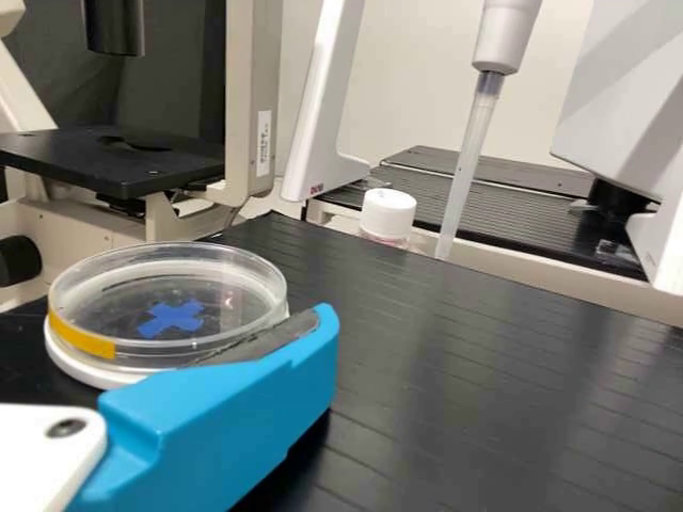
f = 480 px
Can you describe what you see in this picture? A blue gripper finger is beside a clear round dish marked with a blue cross, with a black ridged surface, a white-capped bottle, a pipette-like tool and lab equipment around it.
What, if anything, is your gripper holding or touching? My blue finger appears to be touching a clear, round, shallow dish.
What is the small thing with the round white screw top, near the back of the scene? It is a small bottle with a white cap.
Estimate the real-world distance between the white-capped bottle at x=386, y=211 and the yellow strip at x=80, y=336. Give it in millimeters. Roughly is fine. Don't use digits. Two hundred twenty-four millimetres.
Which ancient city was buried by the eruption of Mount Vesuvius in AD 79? Pompeii
